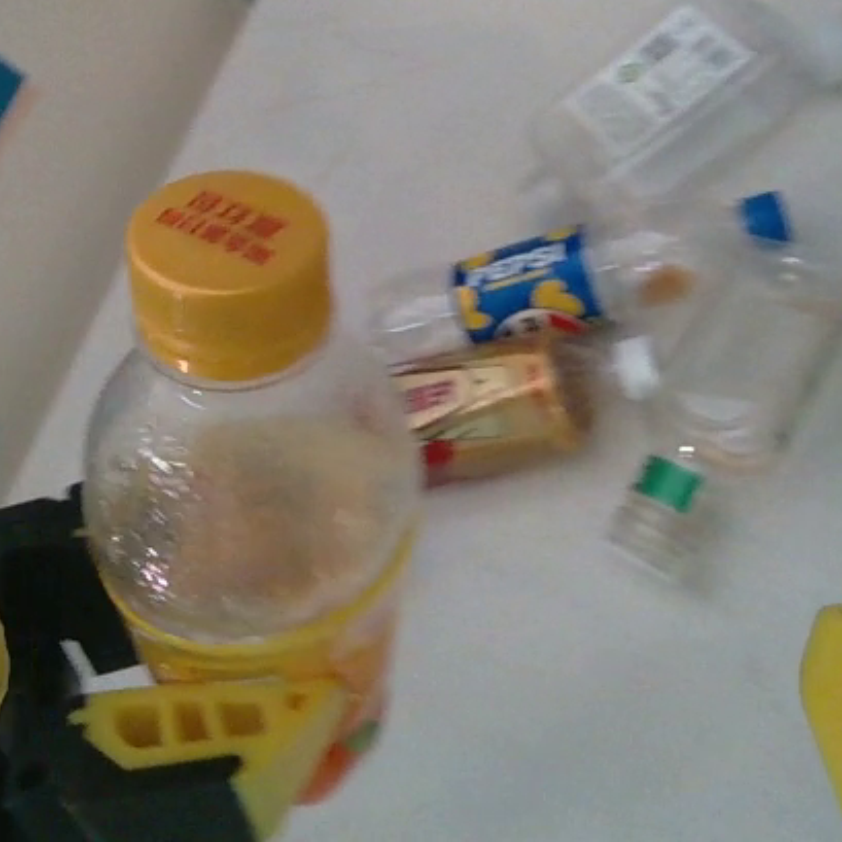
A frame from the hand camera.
[request] From the camera's view, would pushing the blue-labelled bottle near (530, 287) on its right side make it slide toward the small green-capped bottle near (663, 503)?
[reply] no
[request] Reading this image like a line of Arabic text, which would you reach first, the blue-labelled bottle near (530, 287) or the small green-capped bottle near (663, 503)?
[reply] the small green-capped bottle
